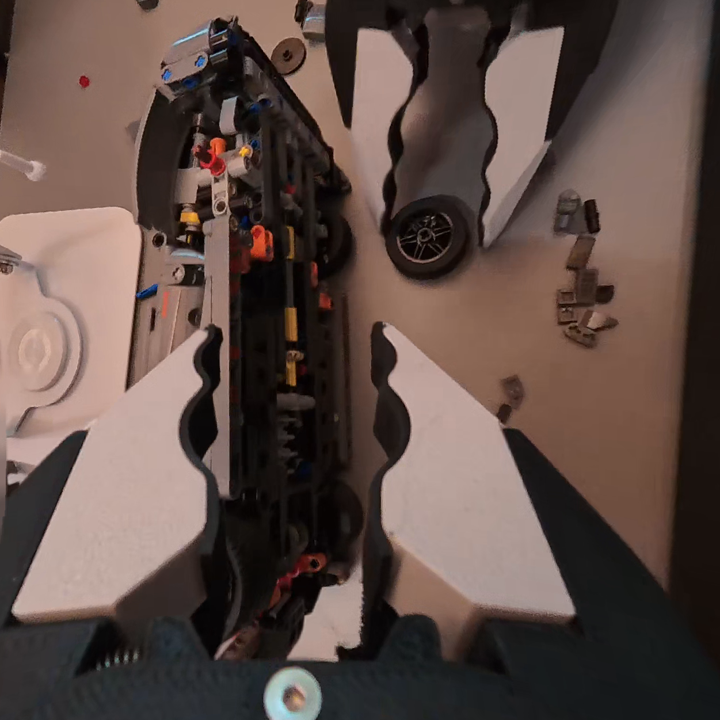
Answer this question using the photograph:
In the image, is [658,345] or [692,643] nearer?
[692,643]

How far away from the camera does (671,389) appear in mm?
239

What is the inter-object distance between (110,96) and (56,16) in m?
0.107

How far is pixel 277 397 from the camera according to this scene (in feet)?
0.658

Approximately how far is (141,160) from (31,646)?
0.183 m

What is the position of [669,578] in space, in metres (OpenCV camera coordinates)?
(0.136, 0.100, 0.229)

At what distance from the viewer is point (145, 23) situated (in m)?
0.342

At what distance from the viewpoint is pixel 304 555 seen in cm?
22.4

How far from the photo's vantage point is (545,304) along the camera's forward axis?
0.840ft

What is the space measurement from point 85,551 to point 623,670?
0.072m

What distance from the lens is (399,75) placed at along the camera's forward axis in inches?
7.83

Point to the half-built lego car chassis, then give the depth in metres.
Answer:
[259,303], 0.192 metres

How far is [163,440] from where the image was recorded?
0.084 metres

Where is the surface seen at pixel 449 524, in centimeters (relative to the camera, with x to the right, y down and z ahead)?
(1.3, 2.6, 7.4)

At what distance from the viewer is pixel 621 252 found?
250 mm

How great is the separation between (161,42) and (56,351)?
244 millimetres

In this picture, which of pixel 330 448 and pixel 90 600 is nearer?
pixel 90 600
